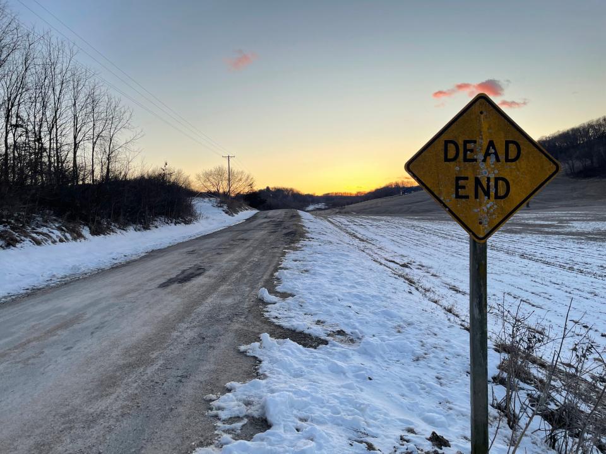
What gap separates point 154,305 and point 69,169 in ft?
45.1

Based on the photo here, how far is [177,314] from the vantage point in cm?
576

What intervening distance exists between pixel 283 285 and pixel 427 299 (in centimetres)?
312

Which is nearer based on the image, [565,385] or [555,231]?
[565,385]

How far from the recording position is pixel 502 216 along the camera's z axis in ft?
7.50

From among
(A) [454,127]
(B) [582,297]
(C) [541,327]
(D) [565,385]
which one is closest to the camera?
(A) [454,127]

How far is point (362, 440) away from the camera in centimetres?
278

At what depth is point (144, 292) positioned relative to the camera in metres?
7.12

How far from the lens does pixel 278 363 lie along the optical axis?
13.2 ft

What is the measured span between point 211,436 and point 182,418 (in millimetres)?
394

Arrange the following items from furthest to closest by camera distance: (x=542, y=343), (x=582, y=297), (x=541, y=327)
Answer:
(x=582, y=297) → (x=541, y=327) → (x=542, y=343)

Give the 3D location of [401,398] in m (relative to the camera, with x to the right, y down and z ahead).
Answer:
(0.97, 1.69, 3.51)

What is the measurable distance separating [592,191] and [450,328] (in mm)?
91795

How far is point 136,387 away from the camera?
350 cm

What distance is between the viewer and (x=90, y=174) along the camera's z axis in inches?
704

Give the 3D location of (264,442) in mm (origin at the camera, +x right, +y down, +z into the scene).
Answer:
(-282, 1595, 2631)

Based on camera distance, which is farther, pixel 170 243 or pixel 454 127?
pixel 170 243

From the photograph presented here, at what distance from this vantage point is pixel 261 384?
11.5 feet

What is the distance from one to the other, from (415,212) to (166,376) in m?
63.4

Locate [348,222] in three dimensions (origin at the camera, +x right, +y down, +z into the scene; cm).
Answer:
(451, -47, 3559)

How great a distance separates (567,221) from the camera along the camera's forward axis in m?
34.2

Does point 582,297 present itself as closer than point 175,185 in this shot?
Yes

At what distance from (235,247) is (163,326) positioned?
8581 millimetres
